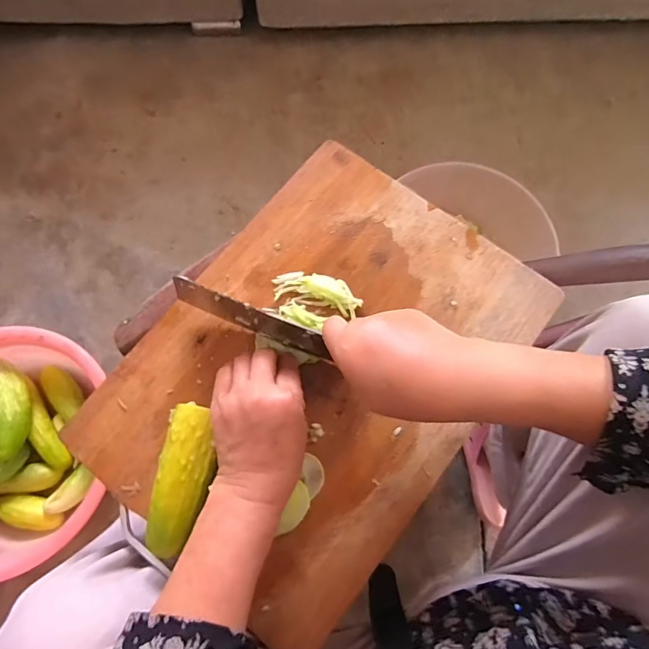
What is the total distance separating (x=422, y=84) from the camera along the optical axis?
3.161 ft

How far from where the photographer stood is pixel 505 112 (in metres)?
0.96

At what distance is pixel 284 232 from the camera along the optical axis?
0.44m

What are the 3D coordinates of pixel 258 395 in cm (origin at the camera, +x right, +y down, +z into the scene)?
(-4.8, 5.2, 31.6)

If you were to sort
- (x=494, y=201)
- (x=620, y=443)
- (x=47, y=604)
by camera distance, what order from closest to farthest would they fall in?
1. (x=620, y=443)
2. (x=47, y=604)
3. (x=494, y=201)

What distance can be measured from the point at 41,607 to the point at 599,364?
1.340 feet

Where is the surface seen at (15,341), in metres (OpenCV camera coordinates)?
(-0.487, 0.026, 0.678)

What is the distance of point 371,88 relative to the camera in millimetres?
968

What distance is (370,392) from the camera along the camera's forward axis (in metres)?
0.29

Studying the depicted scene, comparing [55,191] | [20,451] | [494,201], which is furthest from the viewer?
[55,191]

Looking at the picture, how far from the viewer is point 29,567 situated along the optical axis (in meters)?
0.60

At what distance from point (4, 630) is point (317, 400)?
0.28 metres

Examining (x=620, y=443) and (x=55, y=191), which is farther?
(x=55, y=191)

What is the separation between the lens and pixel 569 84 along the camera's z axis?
0.97 metres

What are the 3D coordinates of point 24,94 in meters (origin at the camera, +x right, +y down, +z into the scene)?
(-0.677, -0.520, 0.969)

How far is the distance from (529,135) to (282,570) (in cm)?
96.6

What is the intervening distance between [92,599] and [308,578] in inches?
6.30

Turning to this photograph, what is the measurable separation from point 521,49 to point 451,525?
1012mm

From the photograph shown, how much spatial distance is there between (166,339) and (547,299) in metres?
0.36

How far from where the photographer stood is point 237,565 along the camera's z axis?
29.1 centimetres

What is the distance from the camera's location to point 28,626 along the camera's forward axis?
0.29m

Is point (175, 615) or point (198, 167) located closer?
point (175, 615)

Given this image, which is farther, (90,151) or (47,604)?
(90,151)
